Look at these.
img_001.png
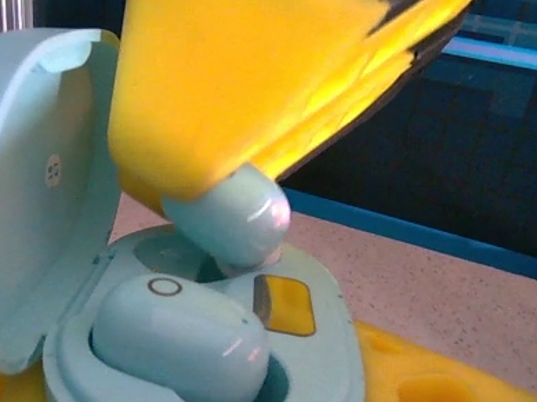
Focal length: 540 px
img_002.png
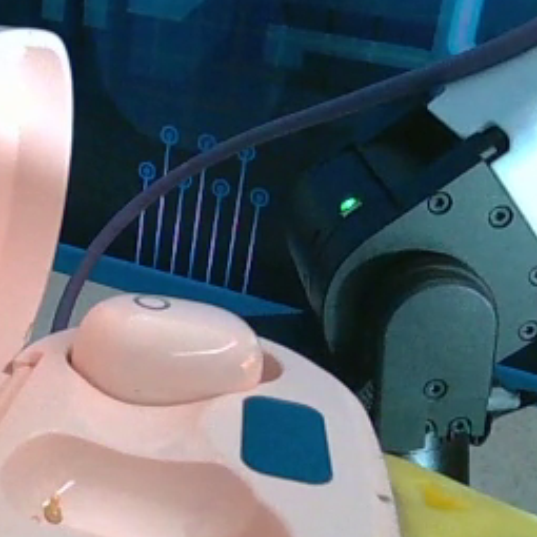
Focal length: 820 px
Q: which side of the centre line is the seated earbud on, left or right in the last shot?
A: left
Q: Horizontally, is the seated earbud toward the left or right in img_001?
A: left
